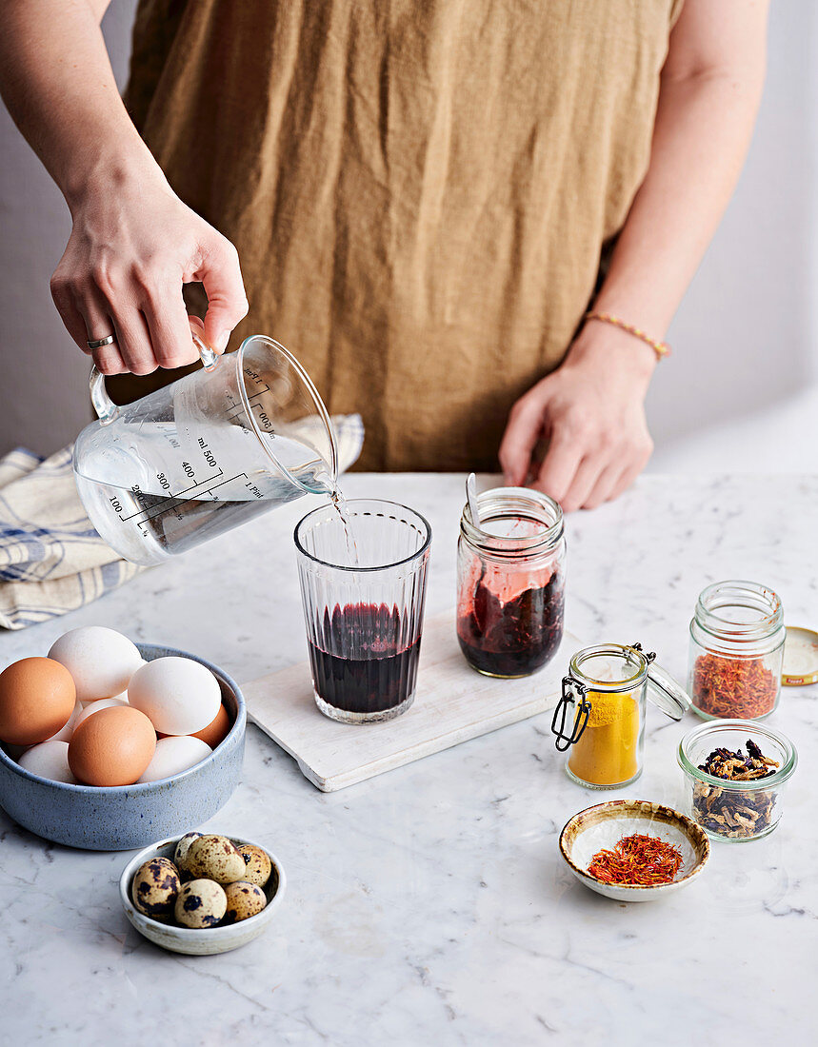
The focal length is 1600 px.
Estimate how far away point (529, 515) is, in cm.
106.5
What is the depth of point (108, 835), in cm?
89.5
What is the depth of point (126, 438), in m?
0.947
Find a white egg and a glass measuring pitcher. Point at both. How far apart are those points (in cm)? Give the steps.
White egg: pixel (96, 661), depth ~ 93.5 cm
Glass measuring pitcher: pixel (203, 451), depth ~ 91.9 cm
Difference across the image ~ 13.8 cm
Depth difference = 93.5 - 91.9 = 1.6 cm
Total distance = sqrt(difference across the image**2 + depth difference**2) = sqrt(13.8**2 + 1.6**2) = 13.9 cm
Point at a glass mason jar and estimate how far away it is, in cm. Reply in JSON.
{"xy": [511, 582], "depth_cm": 102.1}
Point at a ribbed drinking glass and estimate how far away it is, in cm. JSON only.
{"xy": [363, 605], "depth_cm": 97.7}
